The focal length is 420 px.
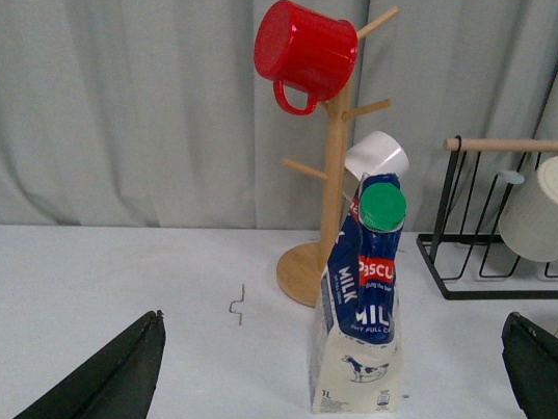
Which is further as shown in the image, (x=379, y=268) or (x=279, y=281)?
(x=279, y=281)

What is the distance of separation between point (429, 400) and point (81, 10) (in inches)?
20.77

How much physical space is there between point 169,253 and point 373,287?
36.8 centimetres

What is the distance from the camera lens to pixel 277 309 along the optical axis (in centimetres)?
47.5

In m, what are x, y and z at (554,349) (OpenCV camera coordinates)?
(0.056, 0.029, 0.081)

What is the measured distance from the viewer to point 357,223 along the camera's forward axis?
10.98 inches

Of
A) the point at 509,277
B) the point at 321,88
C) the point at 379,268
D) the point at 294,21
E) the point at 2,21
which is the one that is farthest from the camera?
the point at 509,277

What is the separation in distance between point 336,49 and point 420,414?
1.060 ft

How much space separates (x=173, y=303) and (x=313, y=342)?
19.2 centimetres

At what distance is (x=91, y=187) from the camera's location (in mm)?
575

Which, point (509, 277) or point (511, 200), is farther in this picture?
point (509, 277)

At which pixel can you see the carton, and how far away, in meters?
(363, 305), 0.275 meters

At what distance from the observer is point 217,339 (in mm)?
433

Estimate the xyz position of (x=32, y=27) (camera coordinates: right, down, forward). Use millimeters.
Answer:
(-264, -195, 456)

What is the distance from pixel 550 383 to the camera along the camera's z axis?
80mm

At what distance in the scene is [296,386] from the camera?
14.97 inches

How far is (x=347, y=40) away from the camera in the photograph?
1.171 ft

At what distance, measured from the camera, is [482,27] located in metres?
0.47
